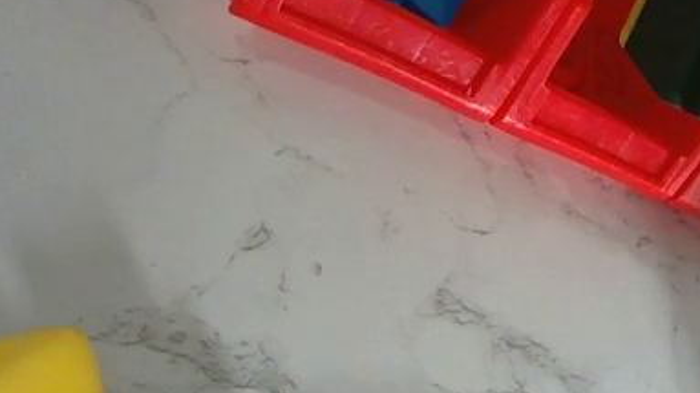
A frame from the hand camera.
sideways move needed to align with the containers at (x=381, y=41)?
Left: 32 millimetres.
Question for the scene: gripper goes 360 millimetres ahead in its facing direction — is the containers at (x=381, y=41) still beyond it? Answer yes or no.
No.
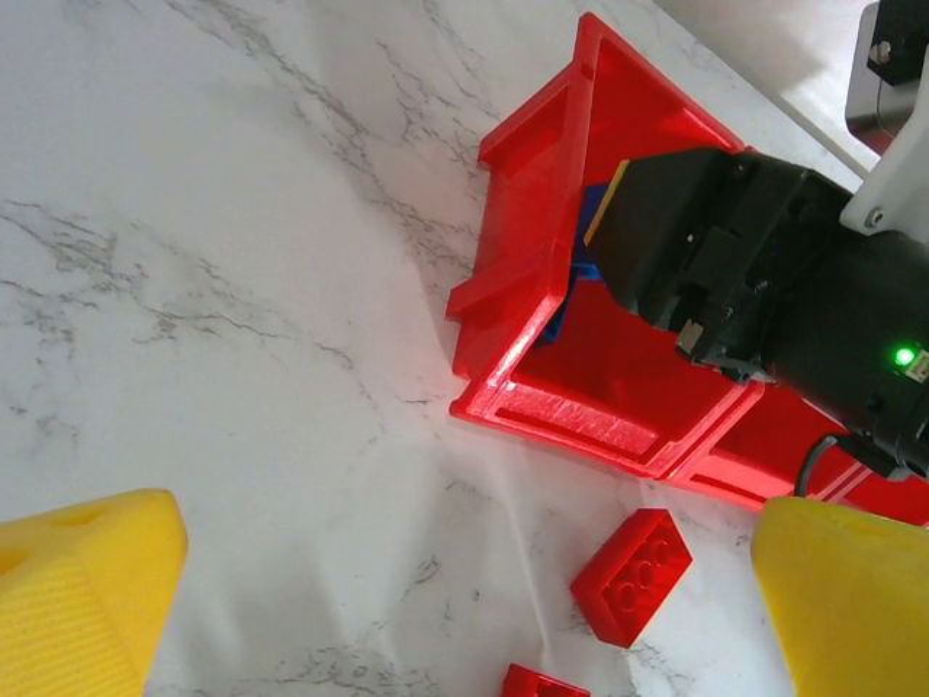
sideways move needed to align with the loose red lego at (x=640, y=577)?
Right: 85 millimetres.
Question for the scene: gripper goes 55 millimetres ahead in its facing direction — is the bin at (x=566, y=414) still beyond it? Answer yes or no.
Yes.
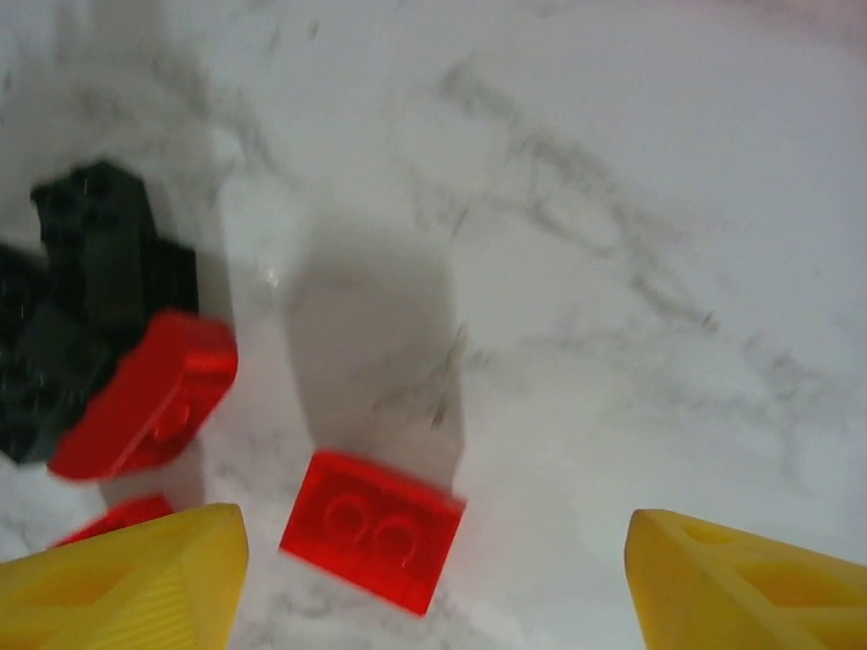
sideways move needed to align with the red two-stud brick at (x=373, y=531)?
Left: 19 millimetres.
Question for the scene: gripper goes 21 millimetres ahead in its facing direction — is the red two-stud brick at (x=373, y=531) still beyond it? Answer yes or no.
Yes.
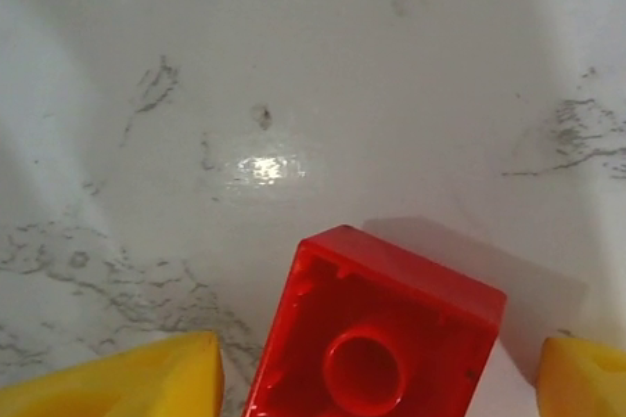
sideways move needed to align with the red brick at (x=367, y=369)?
Left: 2 millimetres.
